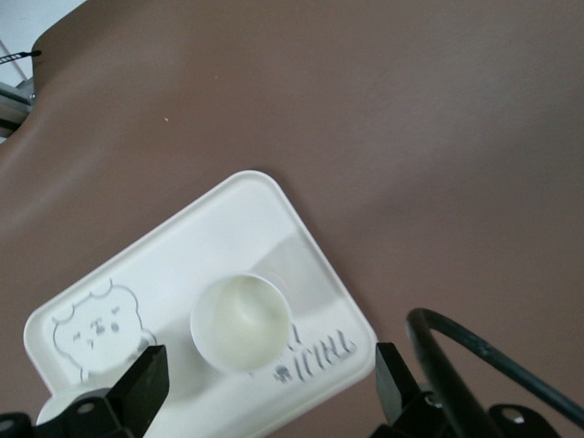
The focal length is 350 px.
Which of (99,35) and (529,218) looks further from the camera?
(99,35)

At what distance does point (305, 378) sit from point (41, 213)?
12.60 inches

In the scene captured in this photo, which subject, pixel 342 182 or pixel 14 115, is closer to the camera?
pixel 342 182

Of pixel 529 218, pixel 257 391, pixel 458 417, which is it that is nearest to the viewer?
pixel 458 417

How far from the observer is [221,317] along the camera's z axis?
0.34m

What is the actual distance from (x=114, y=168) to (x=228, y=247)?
14.4 centimetres

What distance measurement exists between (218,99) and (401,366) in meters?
0.30

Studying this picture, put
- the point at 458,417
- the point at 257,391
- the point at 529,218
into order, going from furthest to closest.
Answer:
the point at 257,391
the point at 529,218
the point at 458,417

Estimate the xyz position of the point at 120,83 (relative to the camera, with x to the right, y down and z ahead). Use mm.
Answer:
(-176, -140, 356)

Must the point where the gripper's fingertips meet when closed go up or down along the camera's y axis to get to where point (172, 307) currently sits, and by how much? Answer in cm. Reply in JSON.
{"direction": "down", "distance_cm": 2.8}

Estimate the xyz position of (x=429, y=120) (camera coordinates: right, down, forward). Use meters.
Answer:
(0.124, -0.092, 0.324)

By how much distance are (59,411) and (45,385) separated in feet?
0.34

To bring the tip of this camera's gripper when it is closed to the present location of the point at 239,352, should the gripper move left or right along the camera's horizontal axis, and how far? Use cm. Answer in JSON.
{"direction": "left", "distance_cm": 3.7}

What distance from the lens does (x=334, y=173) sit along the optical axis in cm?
33.4

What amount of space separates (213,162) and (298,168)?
0.08 meters

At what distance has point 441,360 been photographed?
95 millimetres

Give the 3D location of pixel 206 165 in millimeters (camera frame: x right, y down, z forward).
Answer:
(-86, -54, 348)

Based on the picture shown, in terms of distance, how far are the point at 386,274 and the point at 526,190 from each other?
14.6 centimetres

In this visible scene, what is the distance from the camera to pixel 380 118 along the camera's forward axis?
0.33m

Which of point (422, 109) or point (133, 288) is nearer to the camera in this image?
point (422, 109)

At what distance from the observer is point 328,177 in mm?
335

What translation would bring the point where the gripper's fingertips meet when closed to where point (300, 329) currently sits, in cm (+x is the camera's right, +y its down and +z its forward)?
(1.7, 4.5, 17.3)

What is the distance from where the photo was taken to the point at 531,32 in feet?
1.03

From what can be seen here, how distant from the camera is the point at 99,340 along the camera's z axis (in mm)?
362

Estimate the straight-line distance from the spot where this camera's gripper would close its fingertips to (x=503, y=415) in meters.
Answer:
0.10

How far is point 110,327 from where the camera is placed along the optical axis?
360 mm

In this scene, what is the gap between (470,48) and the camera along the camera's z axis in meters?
0.32
